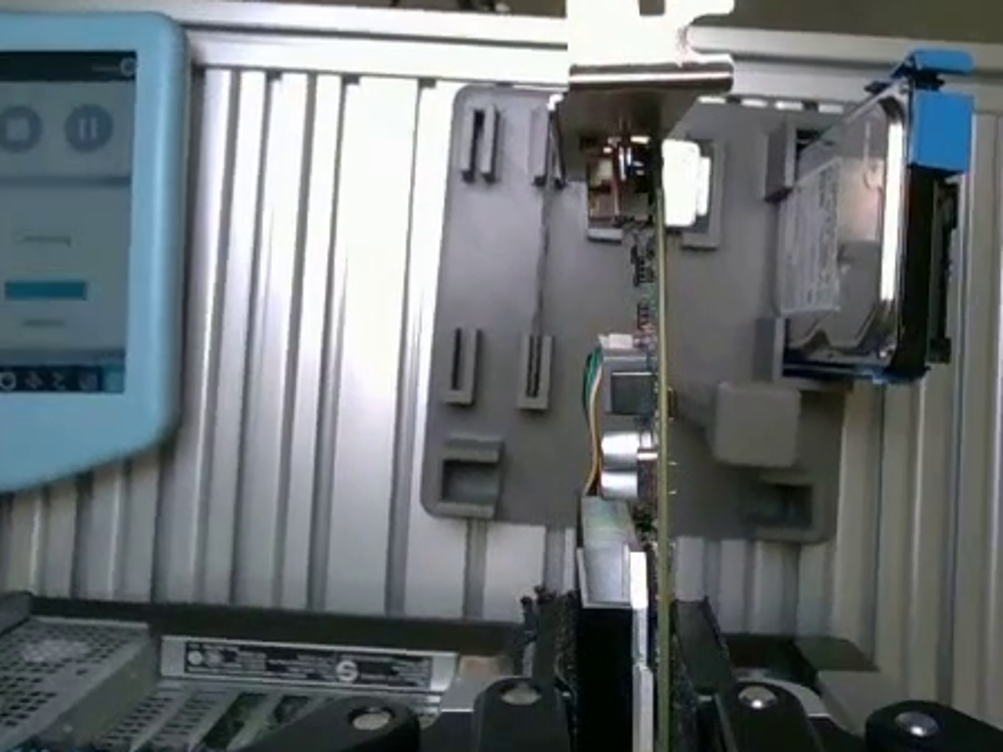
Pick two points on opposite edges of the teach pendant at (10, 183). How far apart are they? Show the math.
Physical size ≈ 22.4 cm
Opposite edges: (10, 14), (10, 488)
Apparent size = 488 − 14 = 474 px
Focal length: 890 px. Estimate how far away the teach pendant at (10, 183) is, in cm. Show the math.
Depth = focal length × physical size ÷ apparent size = 890 × 22.4 ÷ 474 = 42.1 cm
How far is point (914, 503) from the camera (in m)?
0.447
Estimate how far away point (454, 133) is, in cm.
44.5
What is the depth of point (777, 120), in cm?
45.0
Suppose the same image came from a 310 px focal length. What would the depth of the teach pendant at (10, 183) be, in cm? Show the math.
Depth = focal length × physical size ÷ apparent size = 310 × 22.4 ÷ 474 = 14.6 cm
